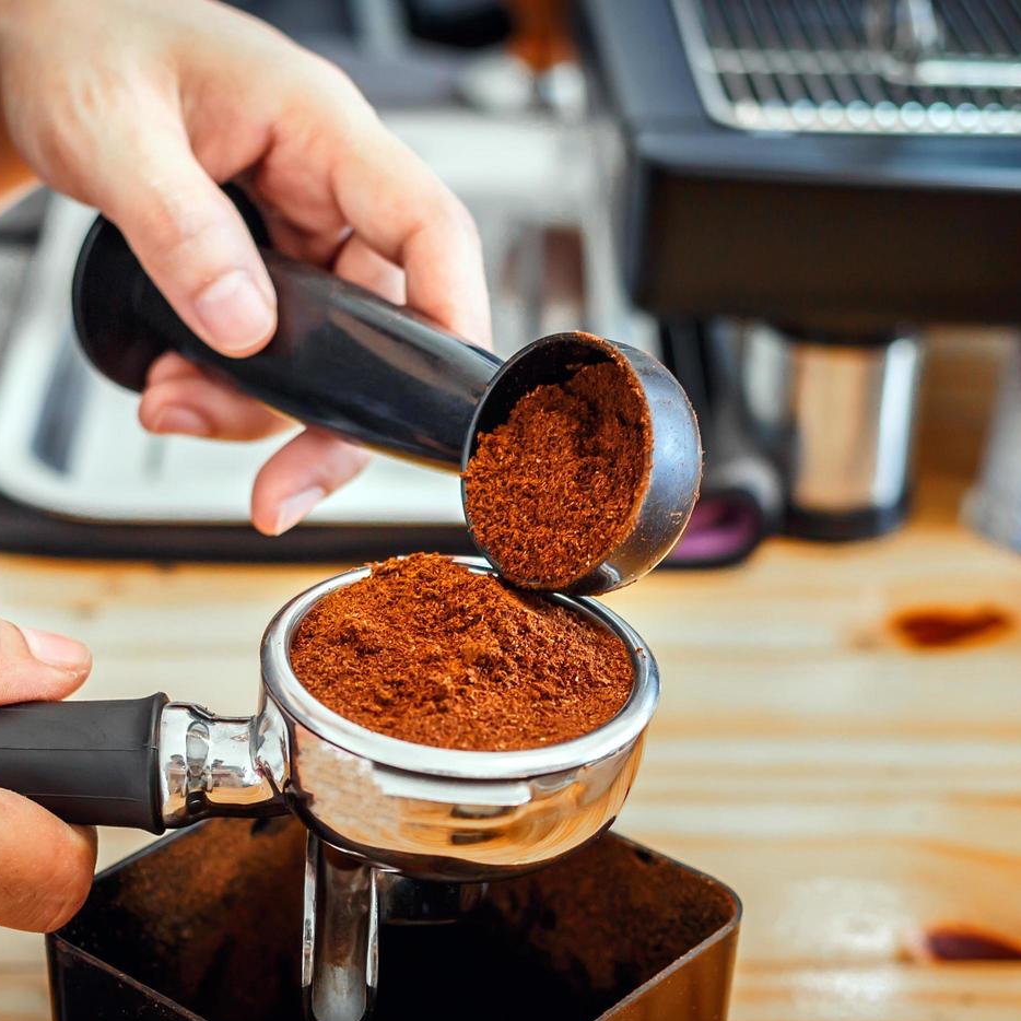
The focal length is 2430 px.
[request] Depth order question: does the point at column 694, row 161 come after the point at column 151, row 103 going away from the camera? Return a boolean.
[reply] True
[request] Compare the coffee scoop handle at column 306, row 353 with the point at column 92, row 540: which one is closer to the camera?
[reply] The coffee scoop handle at column 306, row 353.
[request] Give me the depth of the black knock box at column 441, row 985.
[reply] Approximately 448 mm.
[request] The point at column 421, row 358 is how far from the camera?
[reply] Approximately 446 mm.
[request] I'd like to know the distance between the coffee scoop handle at column 306, row 353 and the black knock box at column 441, row 985.
[reply] Approximately 122 mm.
